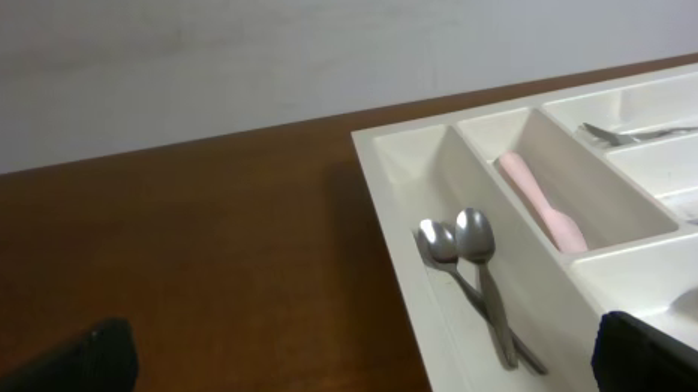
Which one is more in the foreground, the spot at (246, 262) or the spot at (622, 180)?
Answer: the spot at (622, 180)
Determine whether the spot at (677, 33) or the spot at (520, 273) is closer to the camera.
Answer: the spot at (520, 273)
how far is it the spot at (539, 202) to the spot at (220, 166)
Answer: ~34.3 cm
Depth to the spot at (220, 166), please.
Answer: ~55.3 cm
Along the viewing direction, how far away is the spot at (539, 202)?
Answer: ~38.9 cm
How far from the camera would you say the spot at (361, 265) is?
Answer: ~37.4 cm
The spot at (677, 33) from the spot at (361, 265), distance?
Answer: ~54.4 cm
